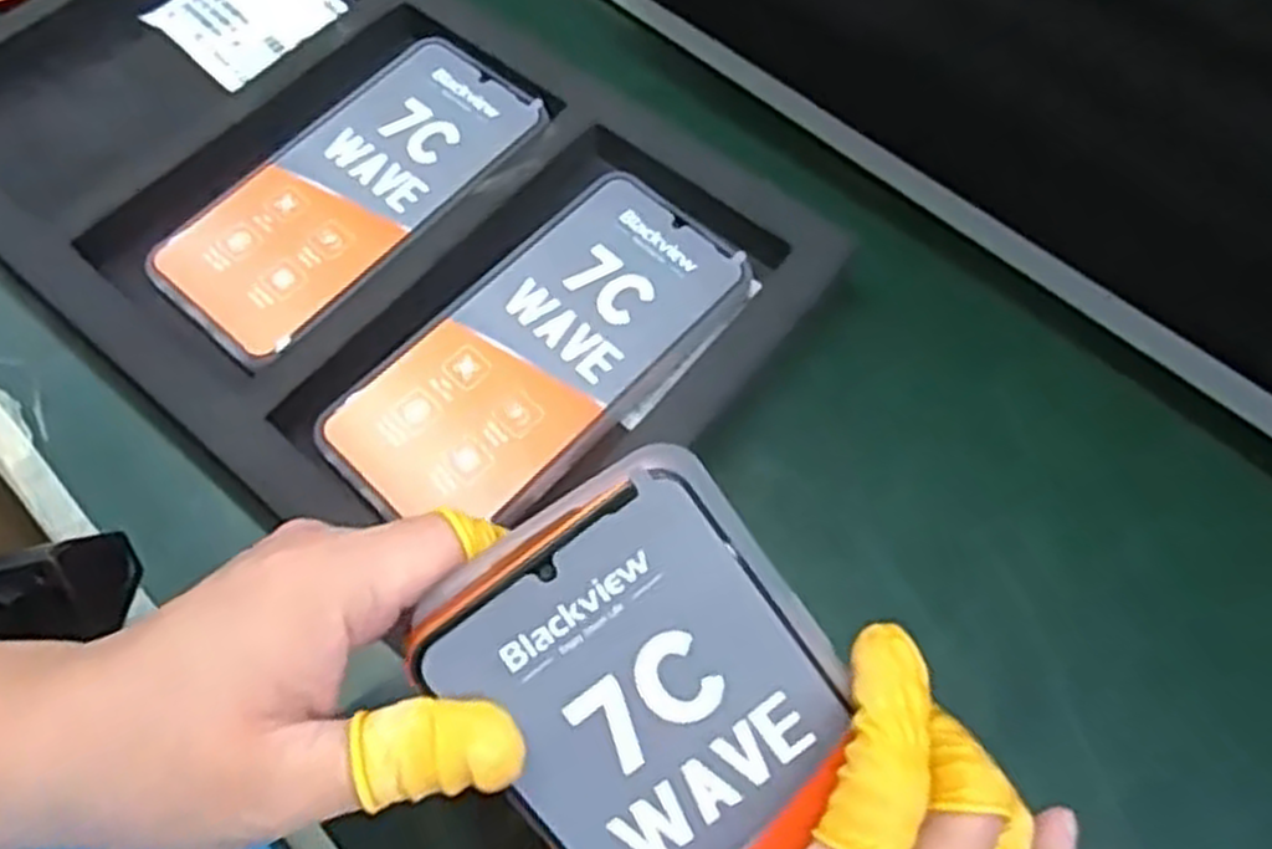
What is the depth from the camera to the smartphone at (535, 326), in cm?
37.0
